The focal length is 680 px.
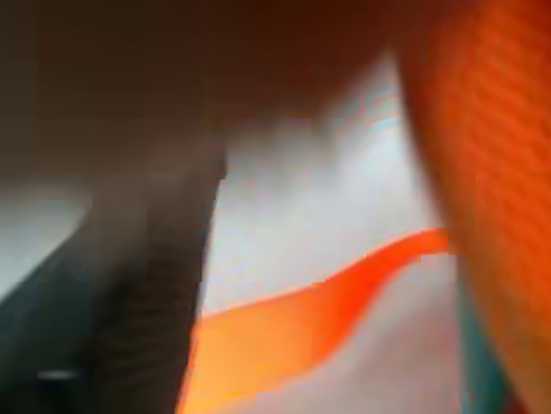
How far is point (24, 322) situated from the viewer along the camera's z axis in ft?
0.21

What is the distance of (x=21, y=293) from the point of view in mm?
68

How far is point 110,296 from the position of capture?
6.8cm

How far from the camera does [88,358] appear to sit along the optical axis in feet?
0.21

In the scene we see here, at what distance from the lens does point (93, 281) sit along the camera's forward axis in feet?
0.23

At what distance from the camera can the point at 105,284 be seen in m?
0.07
